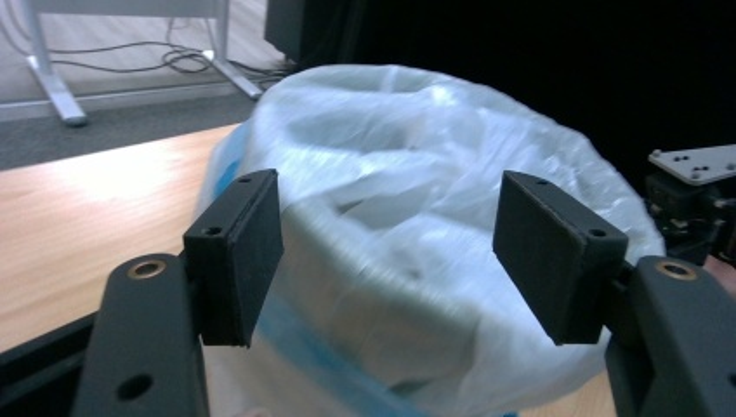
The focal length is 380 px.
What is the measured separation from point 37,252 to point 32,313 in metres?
0.060

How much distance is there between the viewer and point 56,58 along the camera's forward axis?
5.331ft

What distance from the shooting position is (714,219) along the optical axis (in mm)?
310

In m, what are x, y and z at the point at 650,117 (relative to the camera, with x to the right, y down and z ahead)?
(0.657, -0.213, 0.870)

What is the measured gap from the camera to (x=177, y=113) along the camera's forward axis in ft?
5.206

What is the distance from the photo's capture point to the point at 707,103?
0.796 meters

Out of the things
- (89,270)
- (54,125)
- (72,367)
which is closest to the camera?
(72,367)

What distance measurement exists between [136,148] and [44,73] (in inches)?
58.63

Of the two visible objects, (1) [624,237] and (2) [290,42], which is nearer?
(1) [624,237]

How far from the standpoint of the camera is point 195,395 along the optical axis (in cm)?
4.8

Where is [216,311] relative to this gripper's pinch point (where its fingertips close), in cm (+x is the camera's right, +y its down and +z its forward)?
(-3.6, 2.6, -3.0)

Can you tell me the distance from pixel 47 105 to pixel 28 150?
0.257 metres

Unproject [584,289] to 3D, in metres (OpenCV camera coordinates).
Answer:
(0.044, 0.017, 0.077)

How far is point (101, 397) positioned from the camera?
4.7 centimetres

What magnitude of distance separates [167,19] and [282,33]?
0.805 meters

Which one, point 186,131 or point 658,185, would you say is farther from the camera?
point 186,131

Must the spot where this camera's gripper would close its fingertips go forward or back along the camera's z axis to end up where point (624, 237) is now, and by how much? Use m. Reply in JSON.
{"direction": "back", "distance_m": 0.034}

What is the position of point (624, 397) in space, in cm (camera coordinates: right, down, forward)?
(4.6, 3.4, 6.7)

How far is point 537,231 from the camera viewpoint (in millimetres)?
91

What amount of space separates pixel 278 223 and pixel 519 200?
67mm

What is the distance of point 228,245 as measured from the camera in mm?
74

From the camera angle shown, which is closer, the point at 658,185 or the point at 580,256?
the point at 580,256

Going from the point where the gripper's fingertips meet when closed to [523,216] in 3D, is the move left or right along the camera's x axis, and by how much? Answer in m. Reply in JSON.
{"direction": "right", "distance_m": 0.036}

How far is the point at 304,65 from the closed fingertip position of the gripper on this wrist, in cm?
198.4

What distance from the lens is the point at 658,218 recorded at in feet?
1.119

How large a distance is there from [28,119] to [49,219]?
54.17 inches

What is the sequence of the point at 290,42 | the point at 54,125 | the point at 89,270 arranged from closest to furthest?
the point at 89,270 → the point at 54,125 → the point at 290,42
